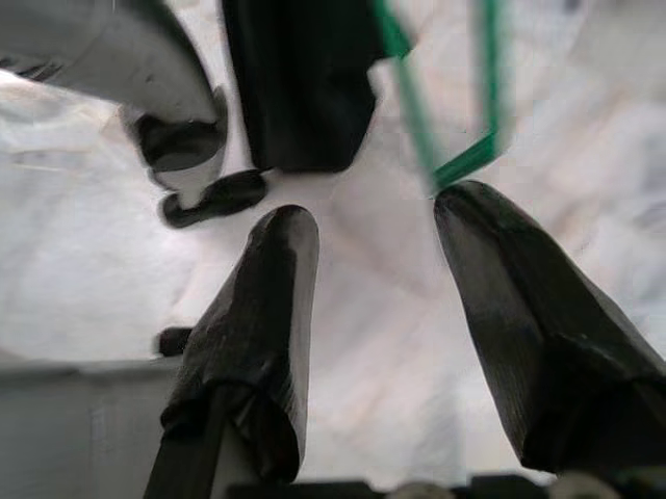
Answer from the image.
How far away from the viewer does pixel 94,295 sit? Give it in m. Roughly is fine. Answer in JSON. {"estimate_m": 0.68}
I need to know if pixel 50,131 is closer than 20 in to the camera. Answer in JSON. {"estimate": false}
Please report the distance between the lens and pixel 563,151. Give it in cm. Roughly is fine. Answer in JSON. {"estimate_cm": 82}
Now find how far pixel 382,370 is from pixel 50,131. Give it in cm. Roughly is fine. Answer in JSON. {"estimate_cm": 73}
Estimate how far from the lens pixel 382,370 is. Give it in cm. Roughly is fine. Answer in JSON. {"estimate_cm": 68}
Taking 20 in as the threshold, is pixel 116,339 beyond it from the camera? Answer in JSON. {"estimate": true}
